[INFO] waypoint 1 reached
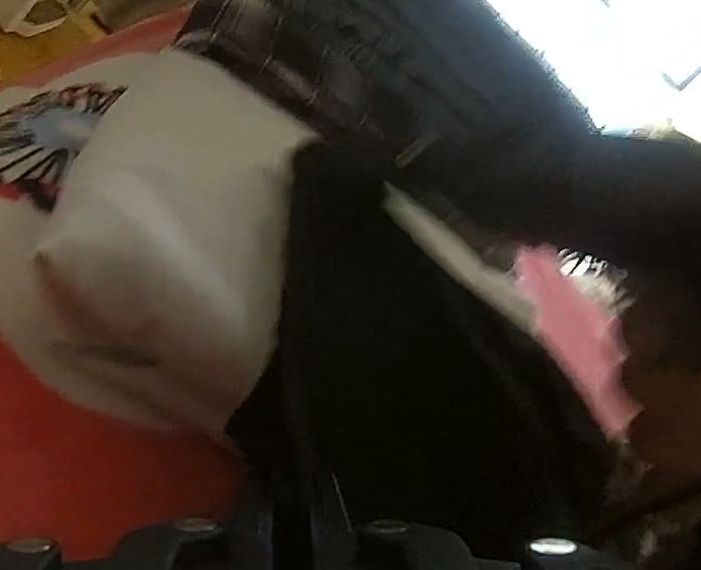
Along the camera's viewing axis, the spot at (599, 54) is three hundred three centimetres out.
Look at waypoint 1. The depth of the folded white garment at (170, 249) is eighteen centimetres.
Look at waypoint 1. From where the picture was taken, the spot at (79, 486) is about fifteen centimetres away.
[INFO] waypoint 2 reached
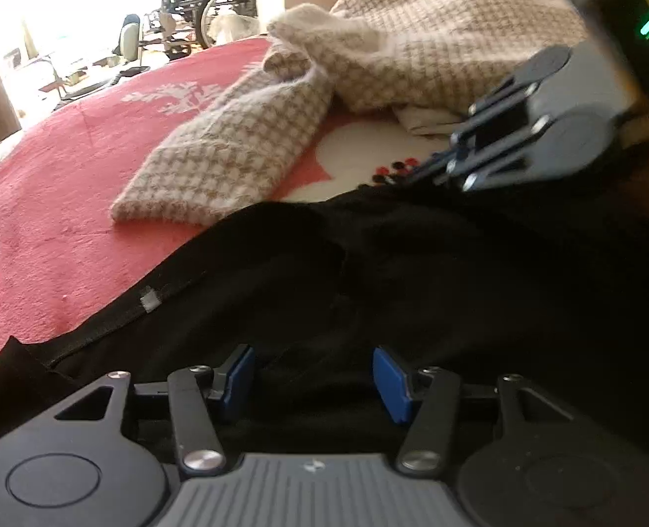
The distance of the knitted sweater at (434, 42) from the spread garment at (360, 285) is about twenty-four centimetres.
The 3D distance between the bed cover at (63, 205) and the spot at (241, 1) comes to one hundred seventy-five centimetres.
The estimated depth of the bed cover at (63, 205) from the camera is twenty-five centimetres.
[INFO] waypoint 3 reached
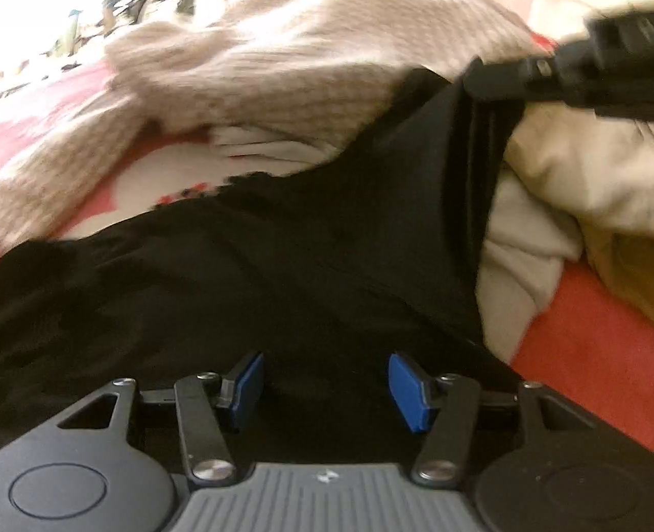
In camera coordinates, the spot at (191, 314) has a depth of eighteen centimetres.
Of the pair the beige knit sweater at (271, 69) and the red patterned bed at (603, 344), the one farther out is the beige knit sweater.
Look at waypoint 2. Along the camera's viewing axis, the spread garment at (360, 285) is eighteen centimetres out.
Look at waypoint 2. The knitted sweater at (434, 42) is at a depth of twenty-seven centimetres.
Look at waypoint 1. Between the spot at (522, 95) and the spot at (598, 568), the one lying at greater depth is the spot at (522, 95).
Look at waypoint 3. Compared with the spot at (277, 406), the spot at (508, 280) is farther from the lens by five centimetres.
